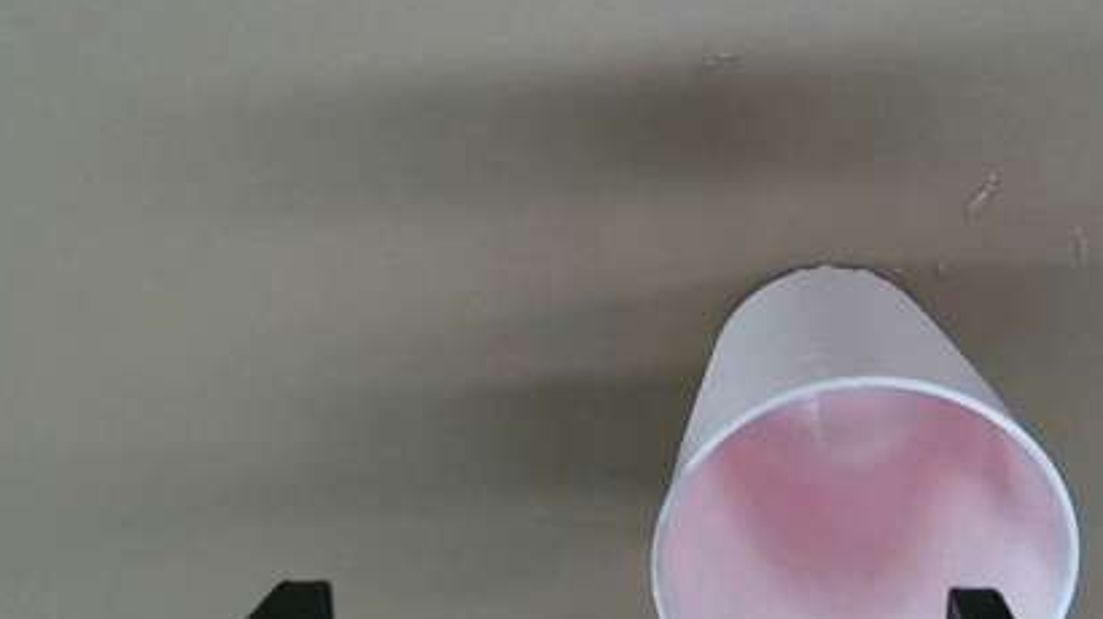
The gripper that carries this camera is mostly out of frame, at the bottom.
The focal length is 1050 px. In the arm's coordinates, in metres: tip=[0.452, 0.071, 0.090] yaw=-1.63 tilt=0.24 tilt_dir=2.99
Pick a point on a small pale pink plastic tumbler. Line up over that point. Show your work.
Small pale pink plastic tumbler: at (854, 480)
Where the gripper would land: (655, 520)
Error right in the picture ≈ 0.043 m
Error up in the picture ≈ -0.034 m, after correcting for the viewing angle (in raw pixels, the point is above the landing spot)
Picture right, in the arm's axes = (cos(yaw), sin(yaw)) = (cos(-1.63), sin(-1.63)) = (-0.059, -0.998)
Picture up, in the arm's axes = (-sin(yaw), cos(yaw)) = (0.998, -0.059)
Move = error right × picture right + error up × picture up = 0.043 × (-0.059, -0.998) + (-0.034) × (0.998, -0.059) = (-0.036, -0.041) m
Goal = tip + move = (0.452, 0.071) + (-0.036, -0.041) = (0.416, 0.030) m
Distance to move = √((-0.036)² + (-0.041)²) = 0.055 m
Lined up before moving (within 0.02 m)? 0.055 ≥ 0.02, so no
